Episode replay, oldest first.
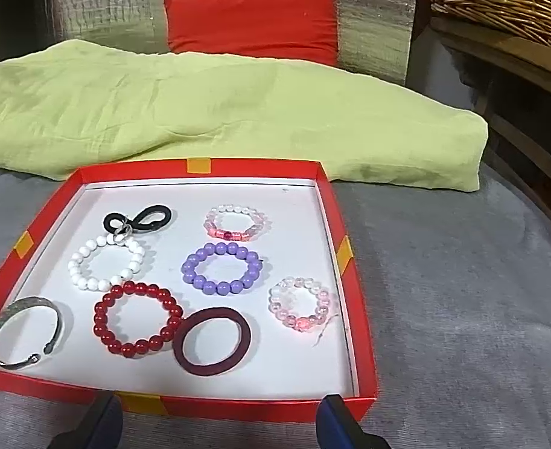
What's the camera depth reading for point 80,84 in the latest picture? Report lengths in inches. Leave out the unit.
17.4

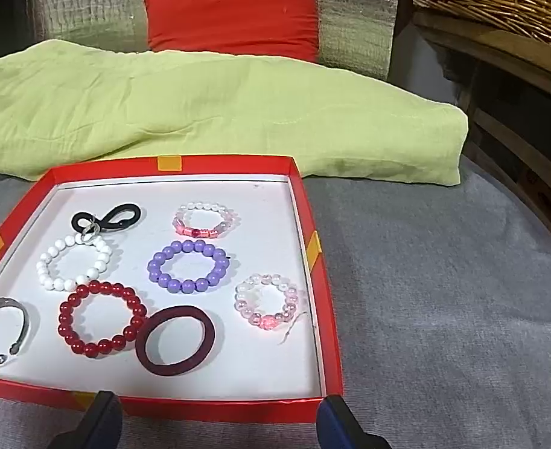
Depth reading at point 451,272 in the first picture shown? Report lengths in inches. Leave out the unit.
12.6

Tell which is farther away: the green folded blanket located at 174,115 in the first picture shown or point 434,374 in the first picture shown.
green folded blanket located at 174,115 in the first picture shown

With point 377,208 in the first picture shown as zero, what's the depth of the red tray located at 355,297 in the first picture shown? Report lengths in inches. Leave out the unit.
-5.9

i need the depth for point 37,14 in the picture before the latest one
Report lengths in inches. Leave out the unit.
31.1

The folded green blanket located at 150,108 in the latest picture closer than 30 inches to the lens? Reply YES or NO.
YES.

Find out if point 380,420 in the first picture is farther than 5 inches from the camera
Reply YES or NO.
YES.

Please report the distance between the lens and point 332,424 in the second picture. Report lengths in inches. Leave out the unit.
3.7

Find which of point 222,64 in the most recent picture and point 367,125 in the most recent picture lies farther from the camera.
point 222,64 in the most recent picture

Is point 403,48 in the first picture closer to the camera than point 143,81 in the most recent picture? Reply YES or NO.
NO.

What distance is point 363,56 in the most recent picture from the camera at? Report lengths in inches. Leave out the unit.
34.9

